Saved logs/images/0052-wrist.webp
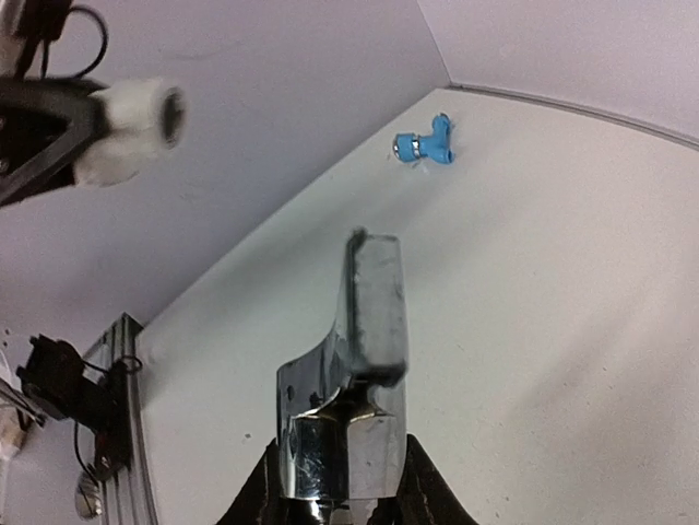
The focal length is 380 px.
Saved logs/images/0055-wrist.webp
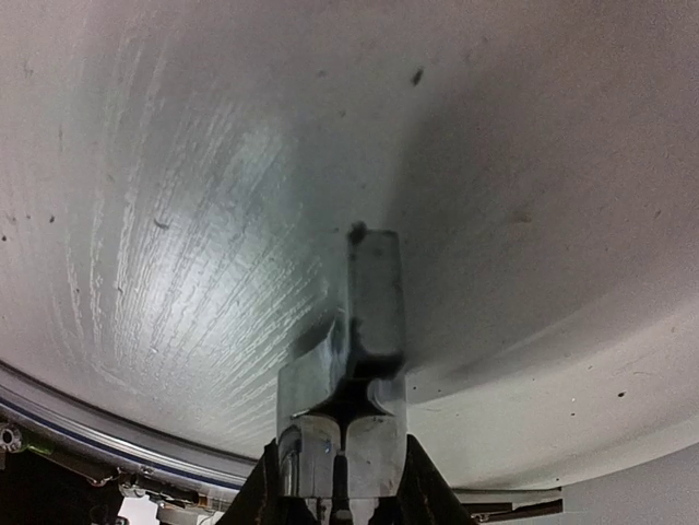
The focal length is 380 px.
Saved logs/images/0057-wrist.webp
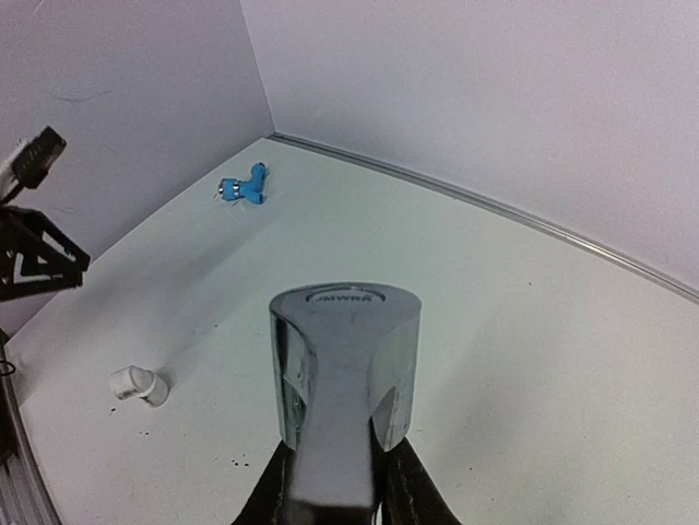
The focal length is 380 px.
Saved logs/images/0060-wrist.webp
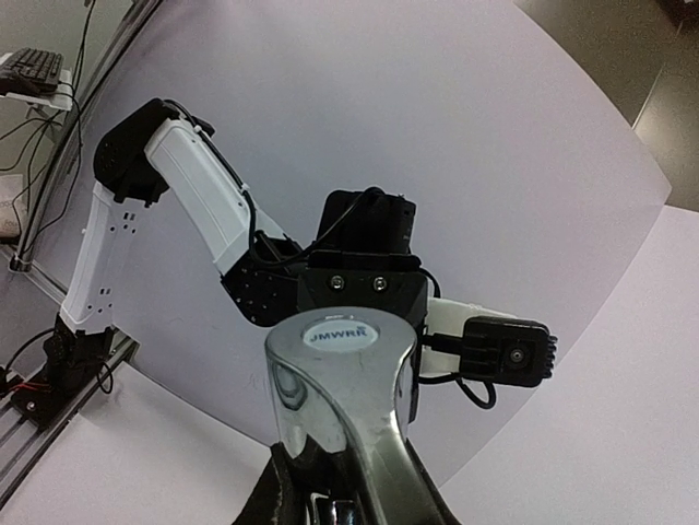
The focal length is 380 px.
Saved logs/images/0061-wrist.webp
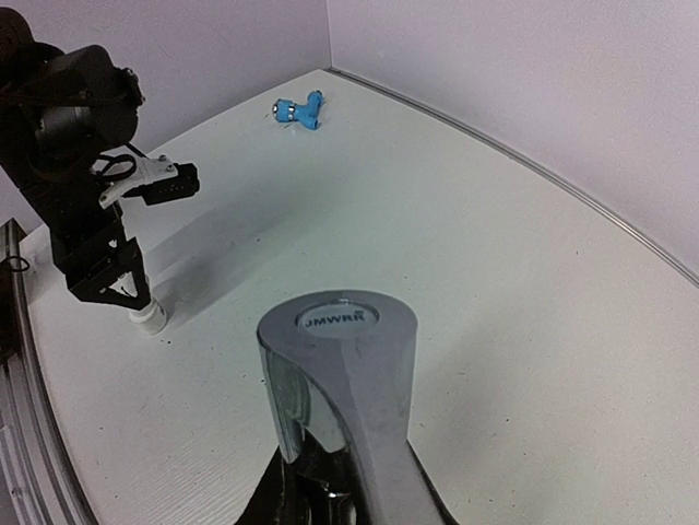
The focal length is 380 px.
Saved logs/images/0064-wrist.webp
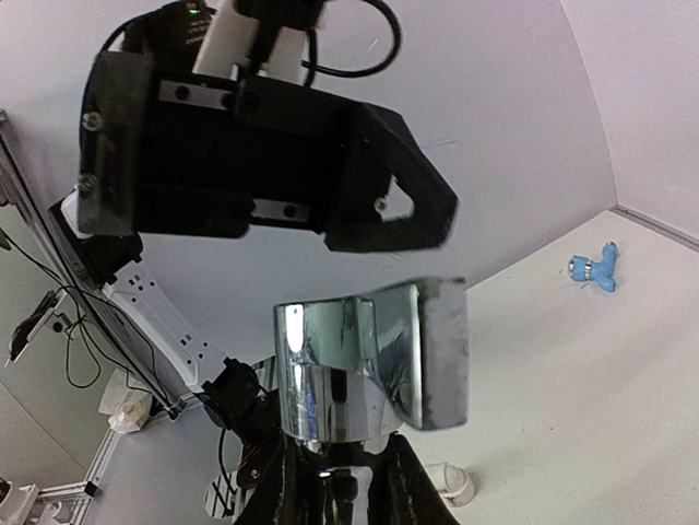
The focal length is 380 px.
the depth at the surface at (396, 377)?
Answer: 7.6 centimeters
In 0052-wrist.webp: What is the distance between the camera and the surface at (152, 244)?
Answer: 55.3 centimeters
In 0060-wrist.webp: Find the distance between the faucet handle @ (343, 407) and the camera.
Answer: 6.0 centimeters
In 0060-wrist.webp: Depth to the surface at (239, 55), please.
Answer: 53.4 centimeters
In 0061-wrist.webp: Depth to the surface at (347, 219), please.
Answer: 46.6 centimeters
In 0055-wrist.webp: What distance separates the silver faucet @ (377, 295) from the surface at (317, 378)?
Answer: 2.7 centimeters
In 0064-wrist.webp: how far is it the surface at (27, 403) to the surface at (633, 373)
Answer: 204.4 centimeters
